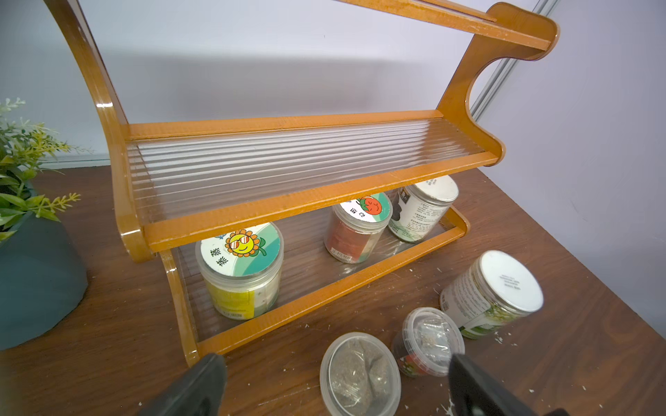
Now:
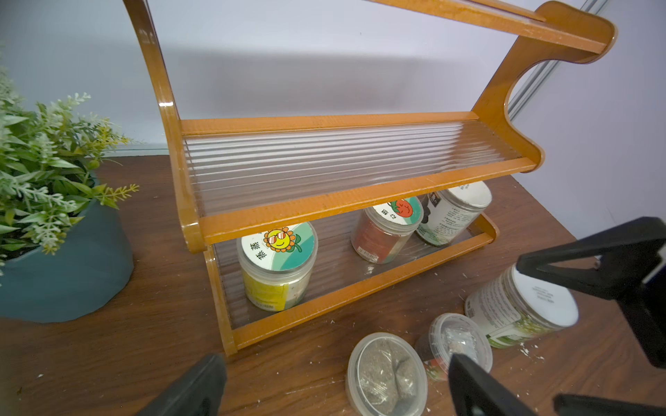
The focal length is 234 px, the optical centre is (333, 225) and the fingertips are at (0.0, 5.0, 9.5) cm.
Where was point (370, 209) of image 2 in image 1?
[338, 208]
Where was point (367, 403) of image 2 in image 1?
[339, 406]
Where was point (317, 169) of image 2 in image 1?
[280, 169]
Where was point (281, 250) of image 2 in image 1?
[243, 254]
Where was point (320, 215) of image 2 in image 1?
[279, 215]
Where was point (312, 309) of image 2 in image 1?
[284, 314]
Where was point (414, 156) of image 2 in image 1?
[381, 154]
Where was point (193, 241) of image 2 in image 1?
[135, 249]
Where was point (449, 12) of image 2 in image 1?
[392, 7]
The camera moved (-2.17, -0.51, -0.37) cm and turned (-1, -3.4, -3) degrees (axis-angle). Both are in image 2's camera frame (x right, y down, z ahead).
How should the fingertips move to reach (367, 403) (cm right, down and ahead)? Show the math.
In image 1: (339, 406)
Lens distortion: small
Without the rotation = (339, 406) rotated by (1, 3.4, 3) degrees = (343, 400)
Parallax in x = 343 − 367 = -24 px
Pixels from centre = 343 − 333 = 10 px
Depth = (focal length × move right − pixels from centre × move ahead) / parallax = (234 × (-2.17) − 10 × (-0.37)) / (-24) = (-507.78 − (-3.7)) / (-24) = -504.08 / (-24) = 21.0 cm
Right of the camera ≈ 3.1 cm
Down from the camera ≈ 14.9 cm
Offset = (right, down, depth) − fingertips = (3.1, 14.9, 21.0) − (0.0, 5.0, 9.5) = (3.1, 9.9, 11.5) cm
Between the fingers? no
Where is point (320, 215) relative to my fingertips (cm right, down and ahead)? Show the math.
In image 1: (279, 215)
Lens distortion: small
Without the rotation = (279, 215) rotated by (1, 3.4, 3) degrees = (294, 209)
Parallax in x = 294 − 320 = -26 px
Pixels from centre = 294 − 333 = -39 px
Depth = (focal length × move right − pixels from centre × move ahead) / parallax = (234 × (-2.17) − (-39) × (-0.37)) / (-26) = (-507.78 − 14.43) / (-26) = -522.21 / (-26) = 20.1 cm
Right of the camera = (x − centre x) × depth / focal length = (320 − 333) × 20.1 / 234 = -1.1 cm
Down from the camera = (y − centre y) × depth / focal length = (215 − 225) × 20.1 / 234 = -0.9 cm
Offset = (right, down, depth) − fingertips = (-1.1, -0.9, 20.1) − (0.0, 5.0, 9.5) = (-1.1, -5.9, 10.6) cm
Between the fingers? no
